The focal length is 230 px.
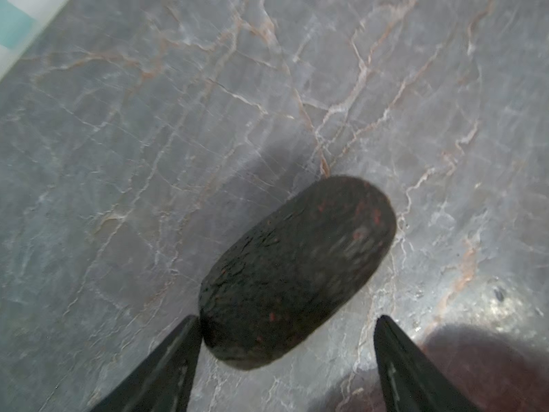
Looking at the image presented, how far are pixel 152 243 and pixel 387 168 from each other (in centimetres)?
14.4

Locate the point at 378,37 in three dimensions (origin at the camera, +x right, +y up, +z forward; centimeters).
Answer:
(5.8, 8.8, 12.4)

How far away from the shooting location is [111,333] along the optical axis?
0.487 feet

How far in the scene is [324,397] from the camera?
5.04 inches

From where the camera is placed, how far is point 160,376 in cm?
6.9

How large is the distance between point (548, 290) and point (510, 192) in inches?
1.94

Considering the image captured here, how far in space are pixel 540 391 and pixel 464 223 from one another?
8.5 centimetres

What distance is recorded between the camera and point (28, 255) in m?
0.158

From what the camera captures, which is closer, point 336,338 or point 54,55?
point 336,338

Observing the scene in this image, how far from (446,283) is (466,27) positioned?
0.129 m

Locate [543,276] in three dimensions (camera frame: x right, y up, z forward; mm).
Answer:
(137, -34, 111)

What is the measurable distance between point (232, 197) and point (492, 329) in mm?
153

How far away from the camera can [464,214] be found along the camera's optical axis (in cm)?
11.7

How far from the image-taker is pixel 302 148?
0.131 meters

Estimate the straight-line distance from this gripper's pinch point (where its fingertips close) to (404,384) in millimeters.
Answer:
44

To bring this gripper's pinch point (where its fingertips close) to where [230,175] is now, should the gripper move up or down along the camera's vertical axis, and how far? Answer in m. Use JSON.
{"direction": "up", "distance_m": 0.065}

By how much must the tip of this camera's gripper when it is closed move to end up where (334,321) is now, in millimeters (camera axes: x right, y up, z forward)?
(30, -11, 32)

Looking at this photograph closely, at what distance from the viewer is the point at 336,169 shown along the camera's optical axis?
128 mm

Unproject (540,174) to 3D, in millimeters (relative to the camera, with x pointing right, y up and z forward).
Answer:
(137, 15, 112)

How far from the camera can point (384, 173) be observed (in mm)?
124

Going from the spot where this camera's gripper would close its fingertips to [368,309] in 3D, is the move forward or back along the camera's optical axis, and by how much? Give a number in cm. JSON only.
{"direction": "forward", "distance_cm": 2.9}

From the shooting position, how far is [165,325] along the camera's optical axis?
0.469 ft

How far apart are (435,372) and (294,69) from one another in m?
0.140

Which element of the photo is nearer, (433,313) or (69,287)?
(433,313)
